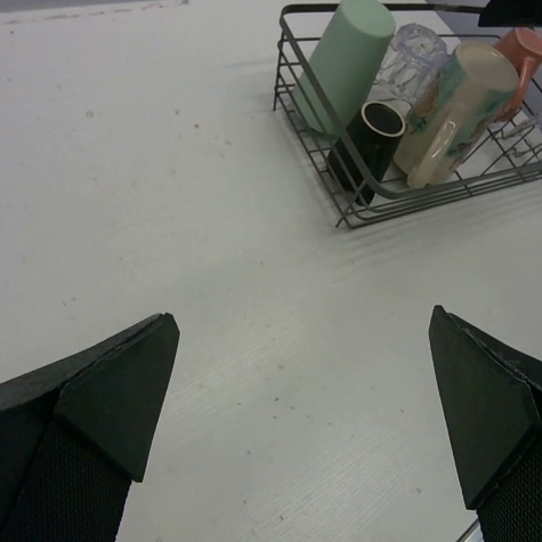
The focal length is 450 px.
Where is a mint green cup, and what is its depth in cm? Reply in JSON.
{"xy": [345, 62], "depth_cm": 45.0}
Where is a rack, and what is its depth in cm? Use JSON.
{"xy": [492, 153], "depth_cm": 64.9}
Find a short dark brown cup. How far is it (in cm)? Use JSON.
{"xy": [375, 130], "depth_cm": 43.8}
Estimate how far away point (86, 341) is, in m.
0.357
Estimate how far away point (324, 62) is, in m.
0.464
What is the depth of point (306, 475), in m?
0.368
